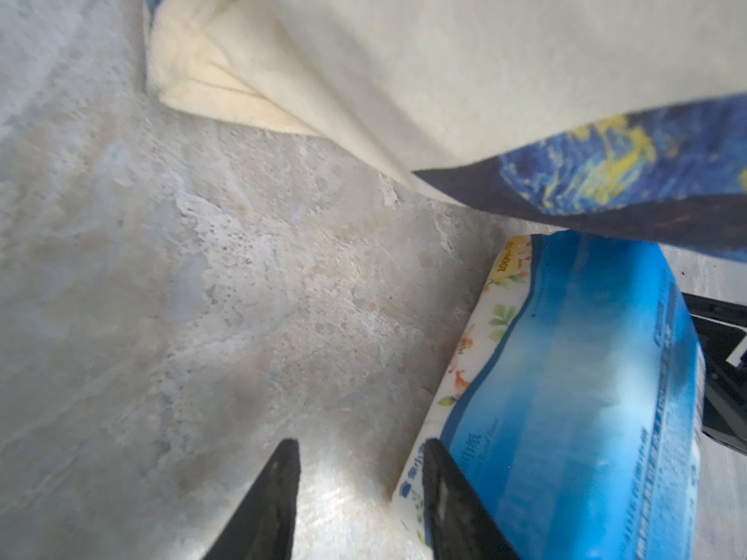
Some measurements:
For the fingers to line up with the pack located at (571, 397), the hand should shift 6 centimetres right.
